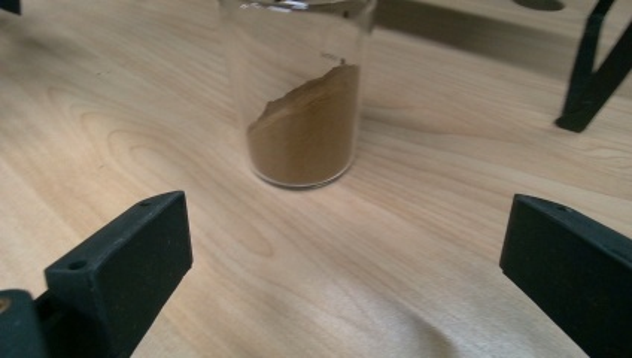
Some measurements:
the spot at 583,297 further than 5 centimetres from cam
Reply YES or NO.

YES

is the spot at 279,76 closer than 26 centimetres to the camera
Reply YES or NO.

YES

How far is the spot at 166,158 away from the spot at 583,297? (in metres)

about 0.246 metres

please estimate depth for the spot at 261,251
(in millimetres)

about 190 millimetres

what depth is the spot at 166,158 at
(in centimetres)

about 24.2 centimetres

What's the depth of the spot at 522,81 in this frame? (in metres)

about 0.314 metres

